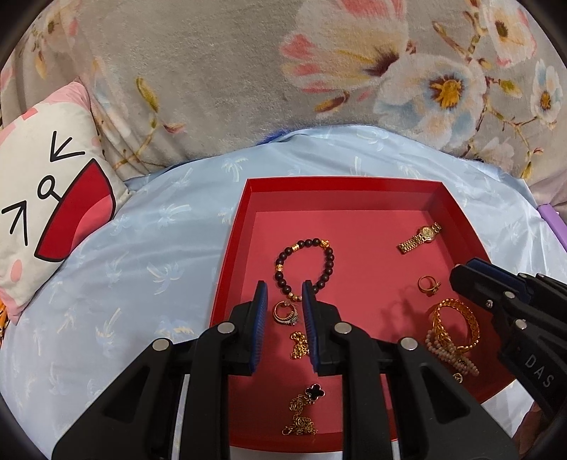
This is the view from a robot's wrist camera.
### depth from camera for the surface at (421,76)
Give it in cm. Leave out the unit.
21.3

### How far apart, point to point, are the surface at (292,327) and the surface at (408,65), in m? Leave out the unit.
0.360

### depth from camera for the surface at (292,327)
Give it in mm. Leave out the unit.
167

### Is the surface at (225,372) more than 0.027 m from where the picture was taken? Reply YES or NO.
YES

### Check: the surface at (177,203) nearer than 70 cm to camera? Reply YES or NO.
YES

